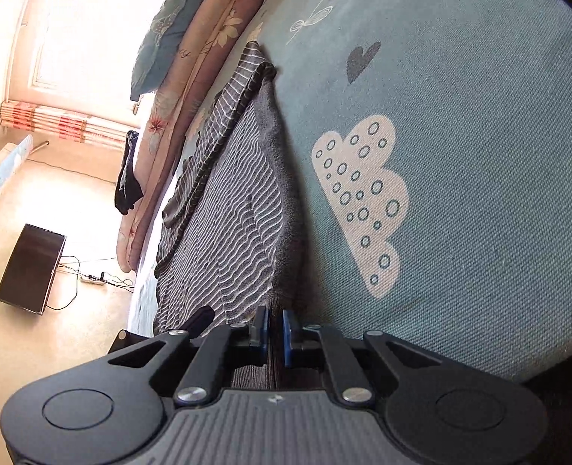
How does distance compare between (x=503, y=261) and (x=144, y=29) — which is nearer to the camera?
(x=503, y=261)

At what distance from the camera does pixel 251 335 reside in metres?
0.099

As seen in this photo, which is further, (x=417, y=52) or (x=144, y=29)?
(x=144, y=29)

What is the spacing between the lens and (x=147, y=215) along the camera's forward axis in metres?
1.321

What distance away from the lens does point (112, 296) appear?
1.855m

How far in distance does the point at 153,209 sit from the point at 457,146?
55.01 inches

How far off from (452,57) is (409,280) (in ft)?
0.421

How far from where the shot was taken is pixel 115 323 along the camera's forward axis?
1.745 metres

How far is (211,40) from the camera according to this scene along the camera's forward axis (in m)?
0.821

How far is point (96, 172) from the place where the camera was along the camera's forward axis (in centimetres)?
246.0

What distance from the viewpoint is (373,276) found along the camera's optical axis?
0.144 m

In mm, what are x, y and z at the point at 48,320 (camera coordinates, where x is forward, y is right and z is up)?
(1392, -1707, -606)

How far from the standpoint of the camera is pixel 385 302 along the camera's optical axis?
0.433ft

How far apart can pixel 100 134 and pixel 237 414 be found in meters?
3.076

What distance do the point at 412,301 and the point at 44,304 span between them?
220.4 centimetres

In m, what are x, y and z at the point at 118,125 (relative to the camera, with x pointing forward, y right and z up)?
(2.333, -1.681, 1.121)

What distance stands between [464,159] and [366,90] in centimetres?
10.0

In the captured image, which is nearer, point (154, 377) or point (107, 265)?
point (154, 377)

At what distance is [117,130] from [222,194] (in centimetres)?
269.6

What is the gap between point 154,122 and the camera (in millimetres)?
999

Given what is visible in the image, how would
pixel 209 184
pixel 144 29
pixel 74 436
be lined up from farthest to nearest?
pixel 144 29, pixel 209 184, pixel 74 436

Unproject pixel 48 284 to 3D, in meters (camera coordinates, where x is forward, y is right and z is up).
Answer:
(1.470, -1.730, -0.349)

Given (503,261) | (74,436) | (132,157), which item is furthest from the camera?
(132,157)
